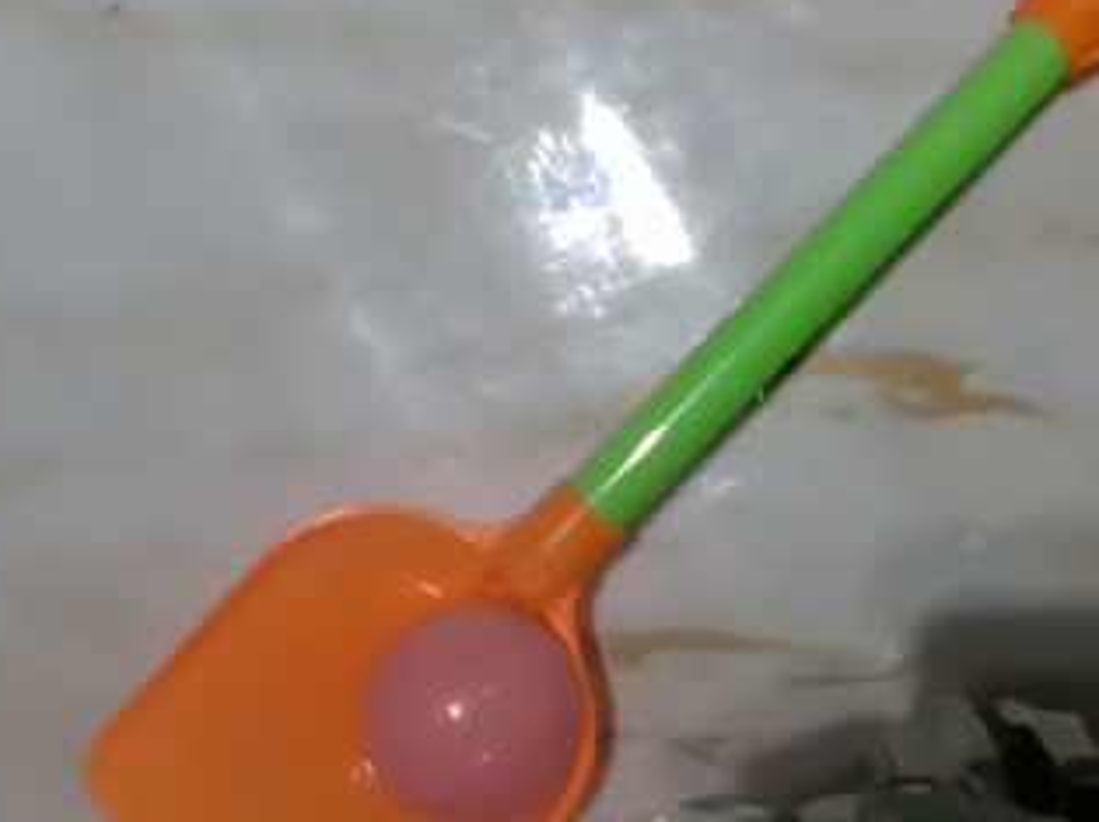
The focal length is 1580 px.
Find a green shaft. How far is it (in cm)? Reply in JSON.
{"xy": [1002, 89], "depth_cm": 39.9}
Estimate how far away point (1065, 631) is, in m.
0.42
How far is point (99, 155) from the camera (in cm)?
42.6
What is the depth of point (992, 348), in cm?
42.2
